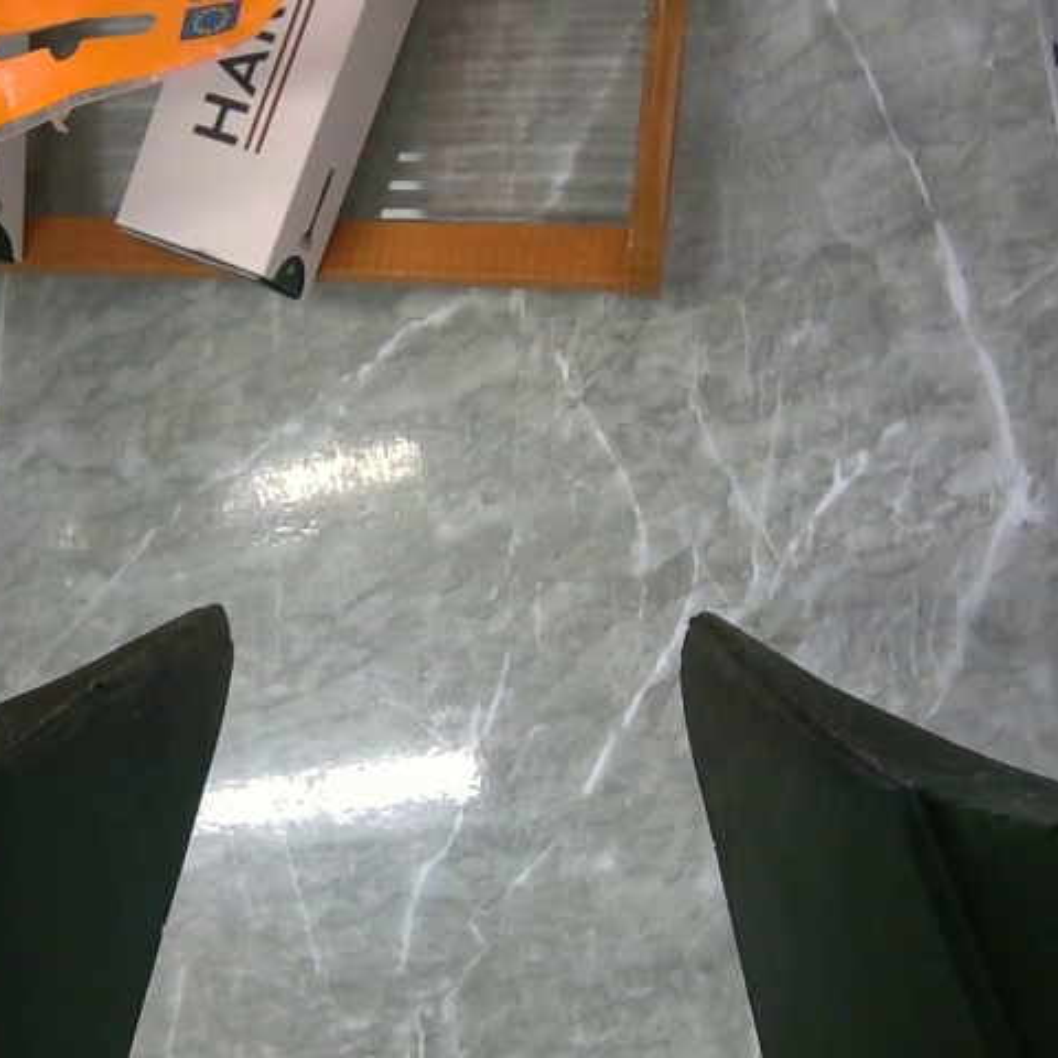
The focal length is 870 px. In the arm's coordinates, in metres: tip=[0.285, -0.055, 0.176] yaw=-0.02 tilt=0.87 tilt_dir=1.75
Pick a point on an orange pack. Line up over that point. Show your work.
Orange pack: pixel (1, 67)
Going straight down, the gripper lands at: (574, 565)
Offset right in the picture ≈ -0.069 m
Offset up in the picture ≈ 0.092 m
Picture right, in the arm's axes = (cos(yaw), sin(yaw)) = (cos(-0.02), sin(-0.02)) = (1.000, -0.020)
Picture up, in the arm's axes = (-sin(yaw), cos(yaw)) = (0.020, 1.000)
Move = offset right * picture right + offset up * picture up = -0.069 * (1.000, -0.020) + 0.092 * (0.020, 1.000) = (-0.067, 0.093) m
Target = tip + move = (0.285, -0.055) + (-0.067, 0.093) = (0.218, 0.038) m
Length of the move = sqrt((-0.067)^2 + 0.093^2) = 0.115 m
Lined up already (within 0.02 m)? 0.115 >= 0.02, so no
